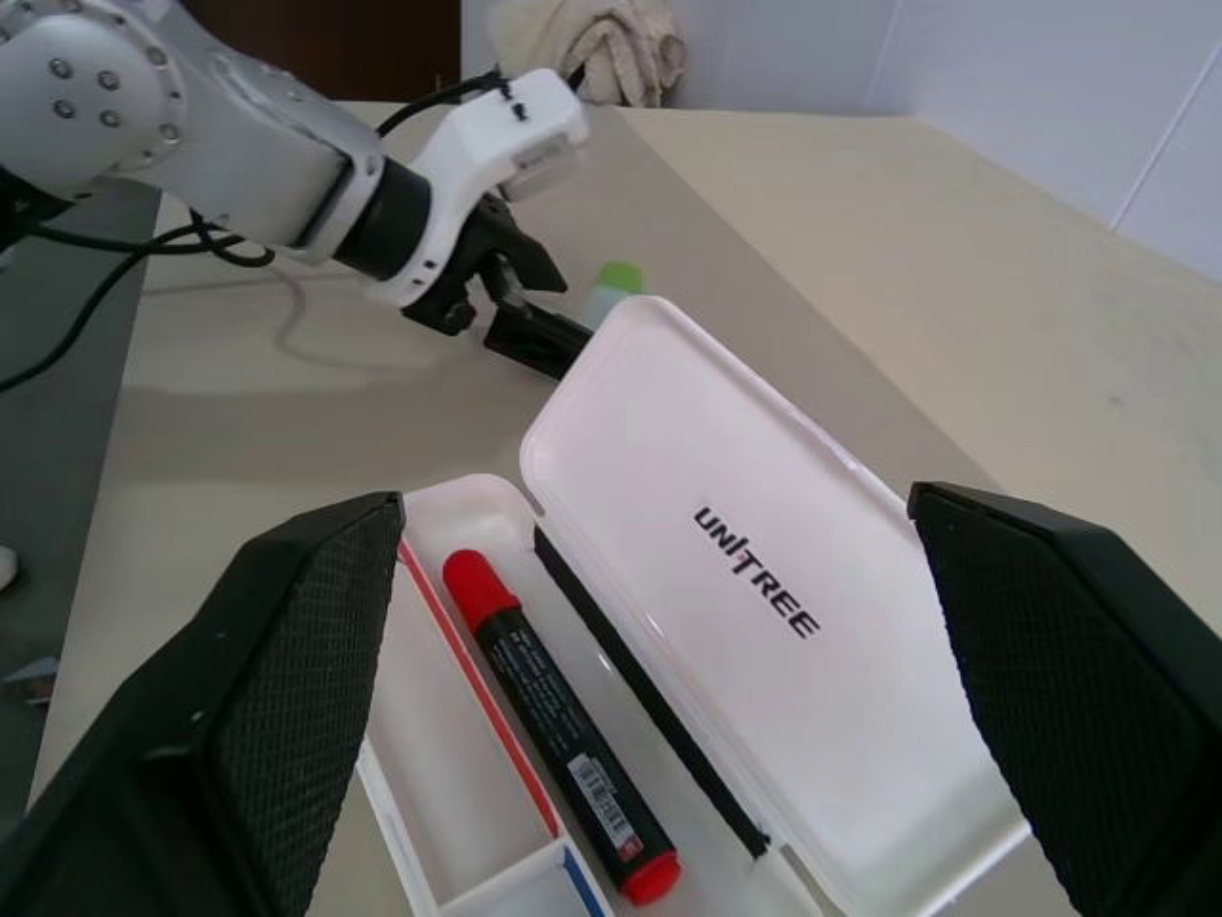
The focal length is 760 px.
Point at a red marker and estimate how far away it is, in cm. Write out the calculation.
Pixel: (634, 849)
Edges: (533, 741), (583, 709)
Size in the image = √((583 - 533)² + (741 - 709)²) = 59 px
Real size ≈ 1.7 cm
Depth = focal length × real size / size in the image = 760 × 1.7 / 59 = 21.9 cm
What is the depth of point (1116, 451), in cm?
40.1
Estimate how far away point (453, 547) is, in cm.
29.0
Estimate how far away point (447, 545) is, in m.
0.29
